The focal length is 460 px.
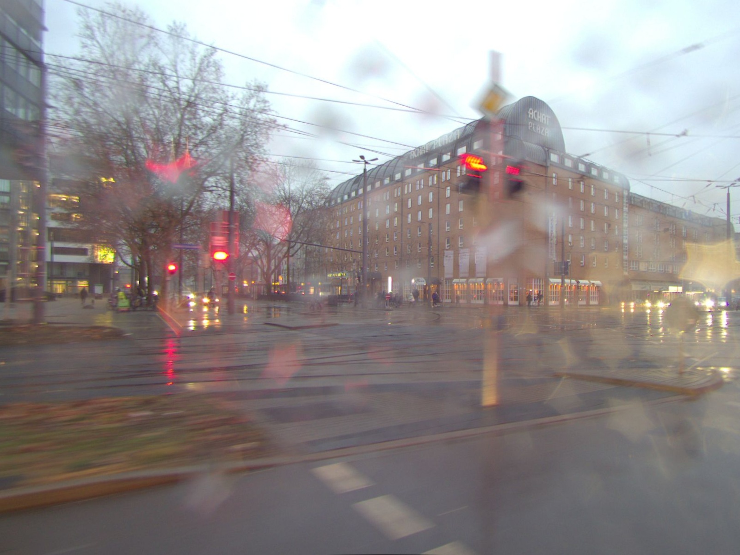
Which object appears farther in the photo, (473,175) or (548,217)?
(548,217)

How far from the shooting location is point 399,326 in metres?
40.7

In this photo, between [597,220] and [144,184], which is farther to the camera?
[597,220]

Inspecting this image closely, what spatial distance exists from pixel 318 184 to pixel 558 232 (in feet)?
117

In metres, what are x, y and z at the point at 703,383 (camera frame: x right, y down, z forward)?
(5.28, 1.61, 7.00)

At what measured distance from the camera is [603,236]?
2966 inches

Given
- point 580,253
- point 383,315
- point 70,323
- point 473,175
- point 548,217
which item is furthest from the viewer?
point 580,253

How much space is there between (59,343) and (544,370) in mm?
12524

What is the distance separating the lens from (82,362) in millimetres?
9534

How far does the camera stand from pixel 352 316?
134ft

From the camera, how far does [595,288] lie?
7353 centimetres

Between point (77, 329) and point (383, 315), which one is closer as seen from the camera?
point (77, 329)

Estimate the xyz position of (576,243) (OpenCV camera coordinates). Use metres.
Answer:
(32.16, -5.01, 69.56)

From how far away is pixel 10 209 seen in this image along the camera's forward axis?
2383 centimetres

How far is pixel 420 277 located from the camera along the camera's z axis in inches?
3025

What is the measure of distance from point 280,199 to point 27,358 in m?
50.2

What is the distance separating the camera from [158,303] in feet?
112

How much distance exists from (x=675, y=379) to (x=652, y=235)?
66.6 ft

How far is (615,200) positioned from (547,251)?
23.6 metres

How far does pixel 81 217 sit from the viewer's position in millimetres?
33054

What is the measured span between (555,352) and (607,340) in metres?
3.94

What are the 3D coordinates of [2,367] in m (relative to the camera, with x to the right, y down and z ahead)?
(-6.93, 1.63, 8.87)

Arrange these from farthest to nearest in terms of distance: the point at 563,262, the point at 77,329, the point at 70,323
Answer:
the point at 563,262 → the point at 70,323 → the point at 77,329
